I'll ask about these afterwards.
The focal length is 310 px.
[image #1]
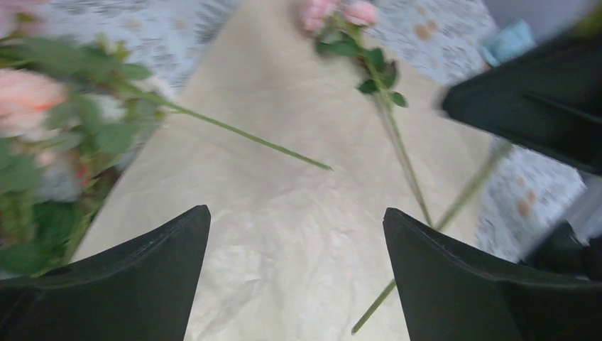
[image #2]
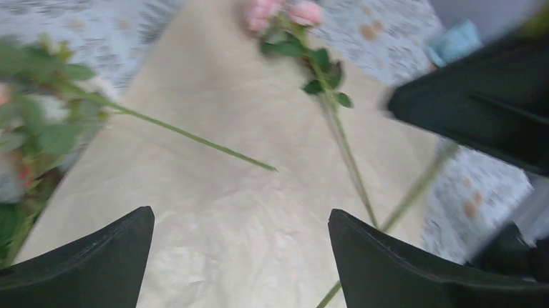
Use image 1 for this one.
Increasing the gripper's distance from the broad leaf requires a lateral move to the right.
